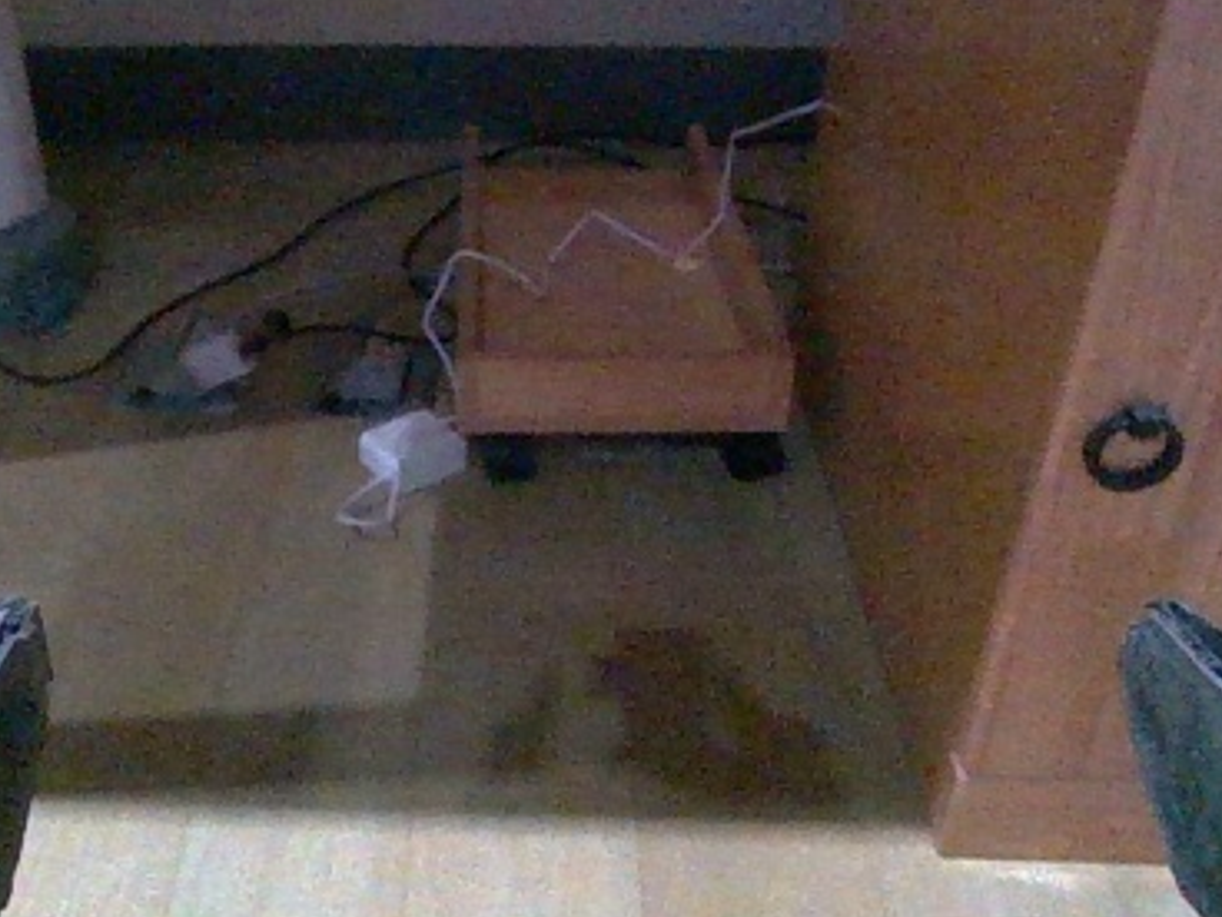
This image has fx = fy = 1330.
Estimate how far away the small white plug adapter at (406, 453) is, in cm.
103.9
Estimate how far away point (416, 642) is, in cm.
87.1
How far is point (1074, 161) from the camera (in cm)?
55.6
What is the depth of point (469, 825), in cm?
74.7
